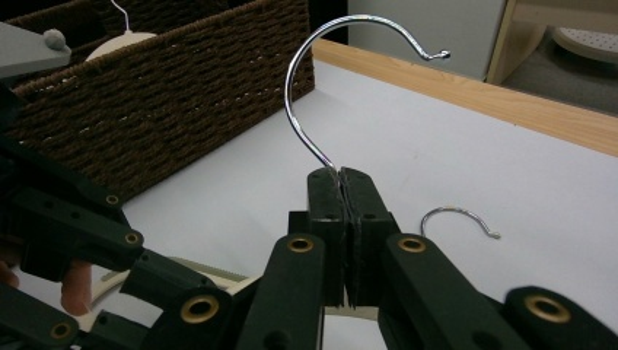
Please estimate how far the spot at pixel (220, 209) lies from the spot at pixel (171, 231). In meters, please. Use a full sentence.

From the spot at pixel (220, 209) to the spot at pixel (171, 231) it is 0.044 m.

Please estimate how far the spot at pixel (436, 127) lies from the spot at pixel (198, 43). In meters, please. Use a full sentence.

From the spot at pixel (436, 127) to the spot at pixel (198, 43) it is 0.238 m.

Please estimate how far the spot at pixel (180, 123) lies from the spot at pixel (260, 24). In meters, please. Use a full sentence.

From the spot at pixel (180, 123) to the spot at pixel (260, 24) it is 0.124 m.

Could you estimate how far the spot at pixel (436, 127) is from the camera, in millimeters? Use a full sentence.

The range from the camera to the spot at pixel (436, 127) is 318 mm.

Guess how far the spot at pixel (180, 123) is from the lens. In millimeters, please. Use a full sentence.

Seen from the camera, the spot at pixel (180, 123) lies at a depth of 295 mm.

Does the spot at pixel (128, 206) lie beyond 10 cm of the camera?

yes

